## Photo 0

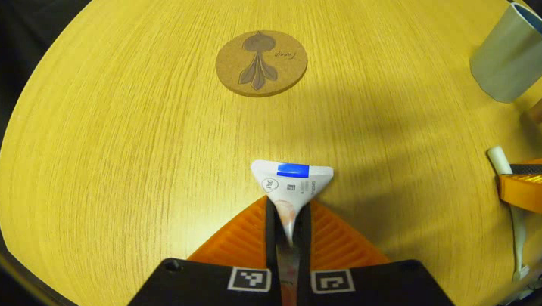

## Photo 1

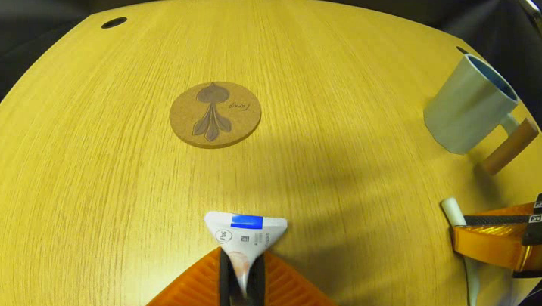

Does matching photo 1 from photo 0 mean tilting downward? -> no
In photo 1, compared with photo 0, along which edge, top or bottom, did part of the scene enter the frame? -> top
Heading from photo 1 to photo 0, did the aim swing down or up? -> down
